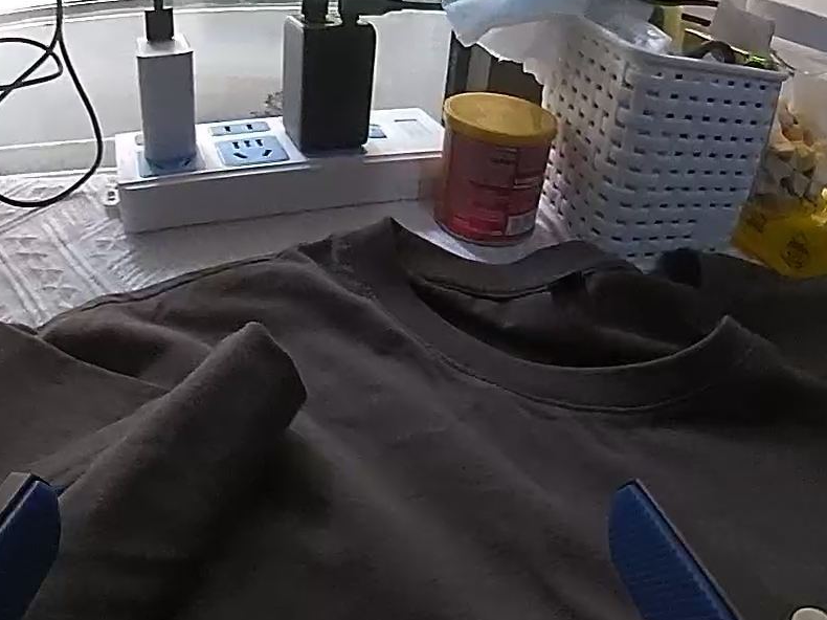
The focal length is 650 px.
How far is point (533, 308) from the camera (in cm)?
25.0
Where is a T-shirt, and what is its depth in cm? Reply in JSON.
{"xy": [446, 496], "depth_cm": 18.7}
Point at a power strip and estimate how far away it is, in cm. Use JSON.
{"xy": [259, 175], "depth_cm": 31.1}
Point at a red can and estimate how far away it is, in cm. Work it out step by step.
Position in the image: (492, 171)
Edges: (441, 163), (544, 175)
Span in pixels = sqrt((544 - 441)^2 + (175 - 163)^2) = 104 px
True span: about 5.0 cm
Distance = focal length * true span / span in pixels = 650 * 5.0 / 104 = 31.2 cm
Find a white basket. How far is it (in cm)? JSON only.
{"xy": [657, 152], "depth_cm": 25.6}
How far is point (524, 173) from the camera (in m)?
0.29
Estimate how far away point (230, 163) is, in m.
0.31
